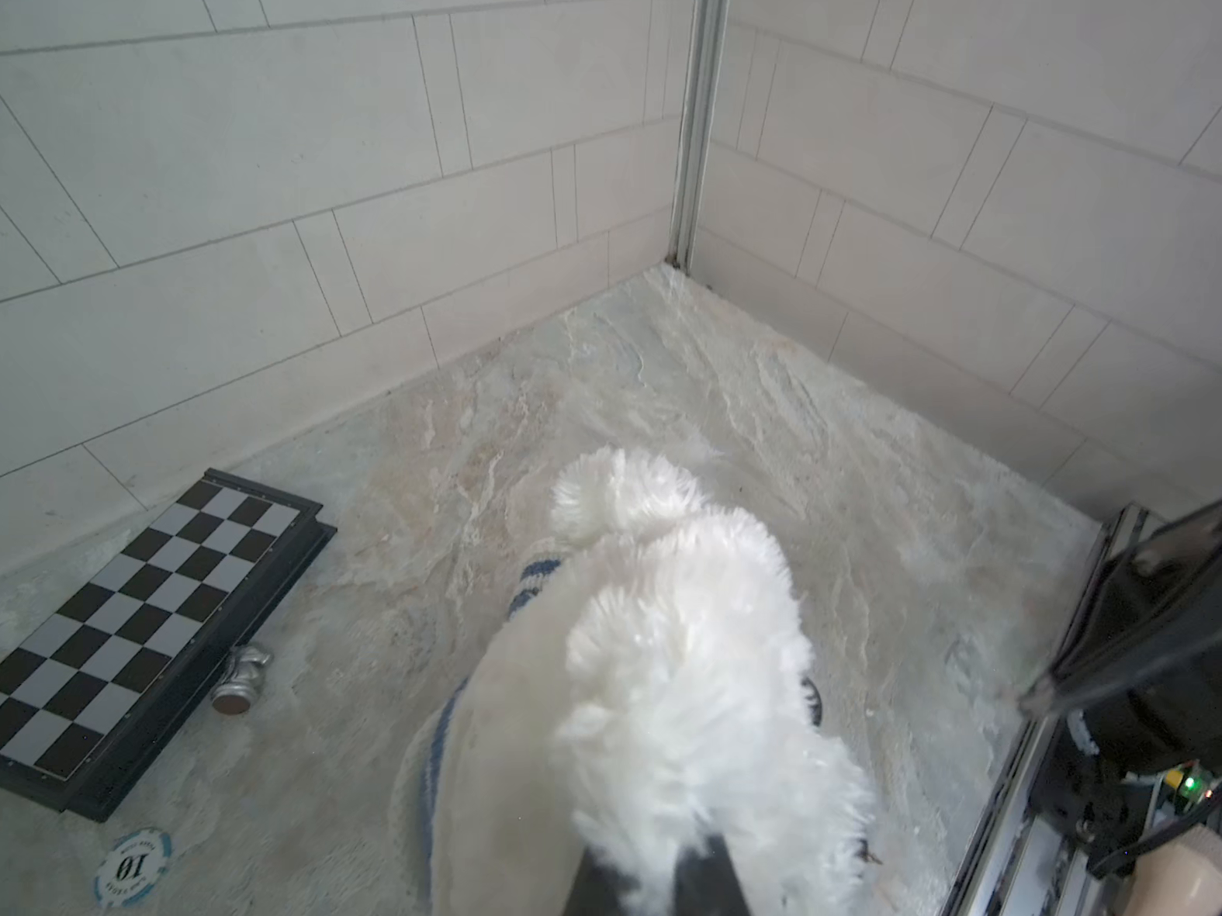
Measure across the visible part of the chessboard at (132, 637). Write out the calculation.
True size ≈ 13.5 cm
Edges: (84, 584), (195, 705)
Size in pixels = √((195 - 84)² + (705 - 584)²) = 164 px
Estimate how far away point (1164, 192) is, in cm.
49.9
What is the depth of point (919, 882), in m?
0.38
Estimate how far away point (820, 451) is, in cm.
64.2
